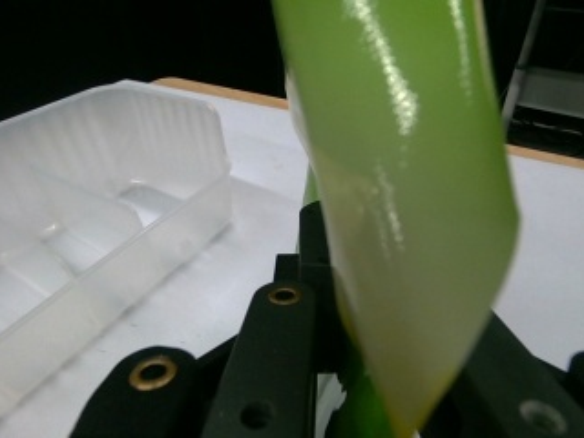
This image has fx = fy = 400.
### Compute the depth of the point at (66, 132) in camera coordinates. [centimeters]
About 31.9 cm.

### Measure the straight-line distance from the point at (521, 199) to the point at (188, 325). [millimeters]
About 281 mm, straight-line.

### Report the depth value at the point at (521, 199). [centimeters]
The depth is 32.6 cm.

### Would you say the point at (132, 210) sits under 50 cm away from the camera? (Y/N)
Y

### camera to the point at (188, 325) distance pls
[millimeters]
I'd say 248 mm.

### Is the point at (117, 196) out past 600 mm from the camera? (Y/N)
N

